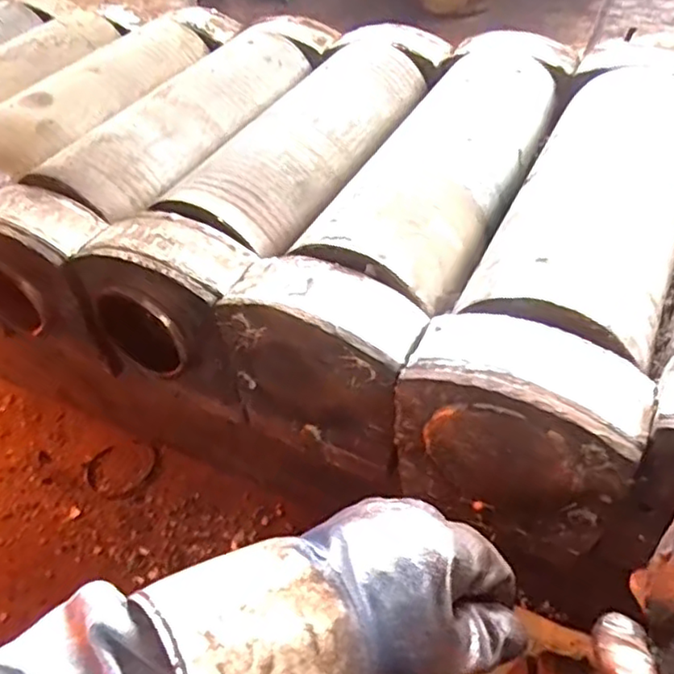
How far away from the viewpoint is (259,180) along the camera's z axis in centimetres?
60.4

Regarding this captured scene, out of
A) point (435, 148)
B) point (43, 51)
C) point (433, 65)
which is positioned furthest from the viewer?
point (43, 51)

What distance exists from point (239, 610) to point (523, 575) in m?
0.33

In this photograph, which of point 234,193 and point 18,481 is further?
point 18,481

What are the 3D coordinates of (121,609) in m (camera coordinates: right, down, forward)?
(-0.095, 0.120, 0.283)

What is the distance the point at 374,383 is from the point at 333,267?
3.99 inches

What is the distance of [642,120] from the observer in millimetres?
670

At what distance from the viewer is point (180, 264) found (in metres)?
0.52

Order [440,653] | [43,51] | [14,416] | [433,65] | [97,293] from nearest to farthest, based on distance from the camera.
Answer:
[440,653] < [97,293] < [433,65] < [43,51] < [14,416]

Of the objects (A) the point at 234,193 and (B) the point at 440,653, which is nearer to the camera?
(B) the point at 440,653

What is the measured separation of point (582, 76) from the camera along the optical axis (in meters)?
0.77

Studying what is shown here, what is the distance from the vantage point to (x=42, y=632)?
11.36 inches

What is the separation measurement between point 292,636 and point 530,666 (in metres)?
0.26

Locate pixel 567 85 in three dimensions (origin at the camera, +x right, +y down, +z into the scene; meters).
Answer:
(0.276, -0.301, 0.771)

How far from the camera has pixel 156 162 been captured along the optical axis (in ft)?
2.20

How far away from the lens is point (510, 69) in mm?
728

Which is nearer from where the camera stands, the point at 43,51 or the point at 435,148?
the point at 435,148

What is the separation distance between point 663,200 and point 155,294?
46.3cm

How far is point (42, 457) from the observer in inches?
38.19

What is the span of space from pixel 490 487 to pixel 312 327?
17.5 cm

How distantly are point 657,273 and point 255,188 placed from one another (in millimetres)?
351

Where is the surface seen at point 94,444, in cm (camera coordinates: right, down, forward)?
(-37.0, 16.4, 98.3)

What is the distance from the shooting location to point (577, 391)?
0.41 m
